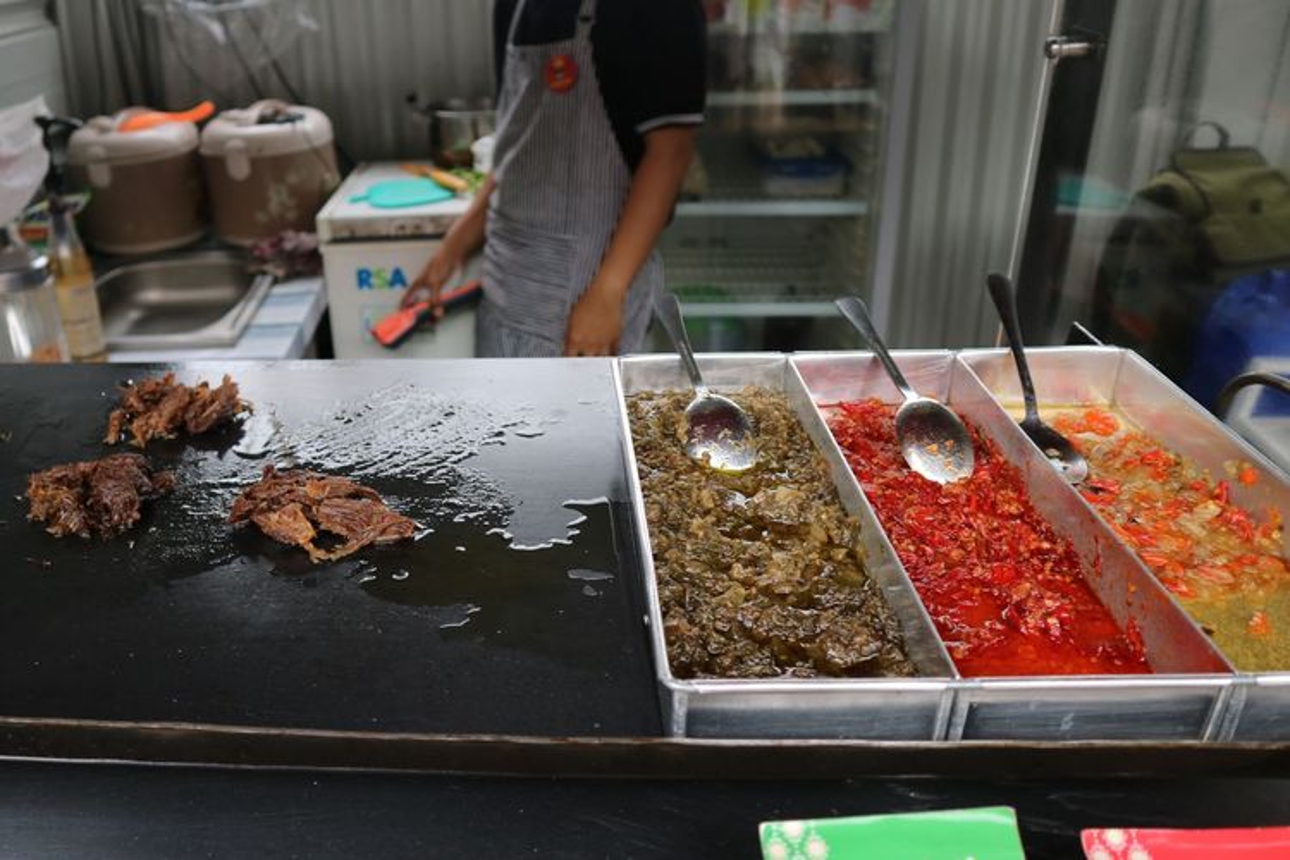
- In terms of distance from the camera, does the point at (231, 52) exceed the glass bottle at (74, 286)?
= yes
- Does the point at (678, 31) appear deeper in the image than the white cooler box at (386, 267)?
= no
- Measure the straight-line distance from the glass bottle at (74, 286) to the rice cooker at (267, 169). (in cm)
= 67
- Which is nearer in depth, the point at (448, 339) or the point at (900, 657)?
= point at (900, 657)
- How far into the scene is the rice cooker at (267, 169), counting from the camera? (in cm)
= 310
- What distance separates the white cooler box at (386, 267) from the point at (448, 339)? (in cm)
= 24
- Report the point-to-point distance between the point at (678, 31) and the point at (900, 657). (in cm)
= 128
